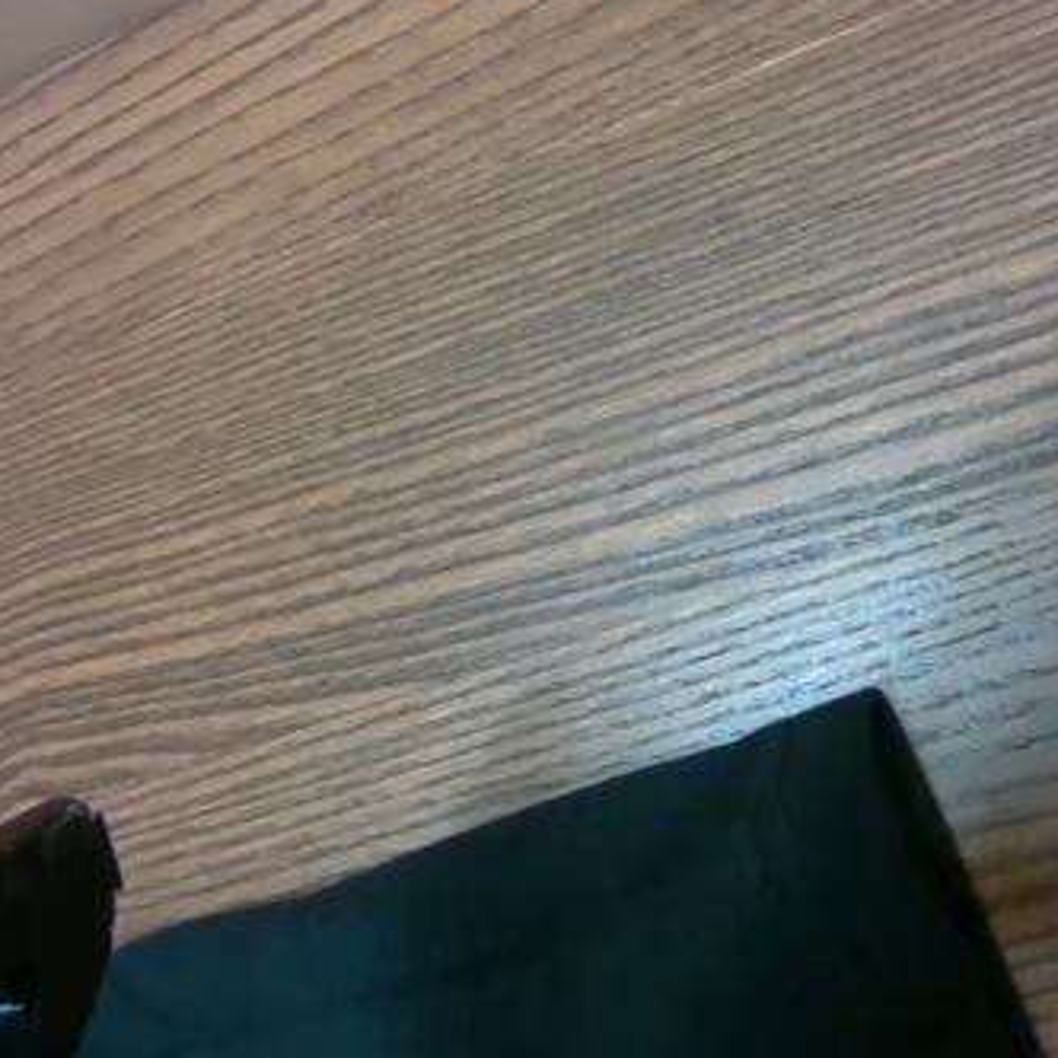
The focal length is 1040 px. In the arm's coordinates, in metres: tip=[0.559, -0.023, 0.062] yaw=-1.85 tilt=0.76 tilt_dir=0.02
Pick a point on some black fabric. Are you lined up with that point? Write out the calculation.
Black fabric: at (718, 909)
Spot straight below the gripper: (710, 833)
Offset right in the image ≈ 0.001 m
Offset up in the image ≈ -0.011 m
Image right, in the arm's axes = (cos(yaw), sin(yaw)) = (cos(-1.85), sin(-1.85)) = (-0.276, -0.961)
Image up, in the arm's axes = (-sin(yaw), cos(yaw)) = (0.961, -0.276)
Move = offset right * image right + offset up * image up = 0.001 * (-0.276, -0.961) + (-0.011) * (0.961, -0.276) = (-0.011, 0.002) m
Goal = tip + move = (0.559, -0.023) + (-0.011, 0.002) = (0.548, -0.021) m
Distance to move = sqrt((-0.011)^2 + 0.002^2) = 0.011 m
Lined up (within 0.02 m)? 0.011 < 0.02, so yes
